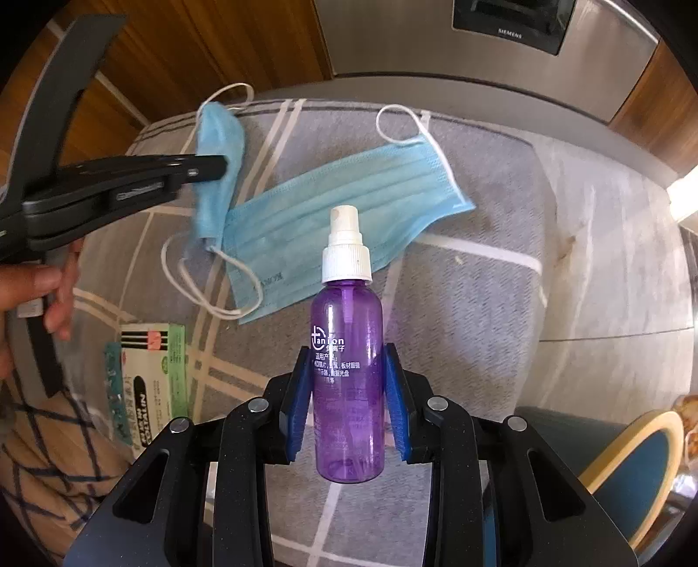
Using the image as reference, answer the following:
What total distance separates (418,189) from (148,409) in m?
0.260

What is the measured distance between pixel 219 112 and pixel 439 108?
0.430 metres

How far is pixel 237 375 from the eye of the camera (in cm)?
16.6

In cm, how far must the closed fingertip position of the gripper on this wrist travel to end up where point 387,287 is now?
5.3

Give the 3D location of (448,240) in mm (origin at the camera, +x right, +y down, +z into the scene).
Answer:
(63, -30, 159)

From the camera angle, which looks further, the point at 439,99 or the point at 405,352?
the point at 439,99

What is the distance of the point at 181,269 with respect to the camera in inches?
7.53

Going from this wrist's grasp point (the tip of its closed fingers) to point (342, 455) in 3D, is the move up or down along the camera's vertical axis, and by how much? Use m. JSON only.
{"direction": "down", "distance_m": 0.030}

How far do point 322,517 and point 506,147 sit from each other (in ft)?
1.002

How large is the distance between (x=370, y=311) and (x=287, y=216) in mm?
107

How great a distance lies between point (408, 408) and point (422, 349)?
0.078 m

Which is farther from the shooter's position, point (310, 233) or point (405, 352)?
point (310, 233)

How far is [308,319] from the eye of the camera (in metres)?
0.165

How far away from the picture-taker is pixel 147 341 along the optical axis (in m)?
0.165

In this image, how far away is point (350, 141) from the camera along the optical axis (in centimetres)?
18.6

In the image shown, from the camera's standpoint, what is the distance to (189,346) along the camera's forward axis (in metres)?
0.177

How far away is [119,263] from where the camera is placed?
208 millimetres

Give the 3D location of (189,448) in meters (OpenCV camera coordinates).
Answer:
(-0.045, 0.045, 0.056)

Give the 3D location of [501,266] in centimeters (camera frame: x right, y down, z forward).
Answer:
(9.6, -1.4, 15.0)

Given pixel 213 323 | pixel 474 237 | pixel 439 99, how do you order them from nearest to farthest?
pixel 474 237 → pixel 213 323 → pixel 439 99

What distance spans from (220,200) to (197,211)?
1.9 centimetres

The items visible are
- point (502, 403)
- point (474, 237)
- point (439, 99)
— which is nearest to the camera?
point (502, 403)

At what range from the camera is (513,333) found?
141 mm

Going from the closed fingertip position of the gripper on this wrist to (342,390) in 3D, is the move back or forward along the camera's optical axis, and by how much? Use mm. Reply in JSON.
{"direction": "back", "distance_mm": 32}

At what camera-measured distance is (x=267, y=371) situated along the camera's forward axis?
16.3 cm

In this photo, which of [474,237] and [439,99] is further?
[439,99]

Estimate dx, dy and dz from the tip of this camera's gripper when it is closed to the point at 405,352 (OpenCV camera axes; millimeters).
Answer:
(31, 1, 22)
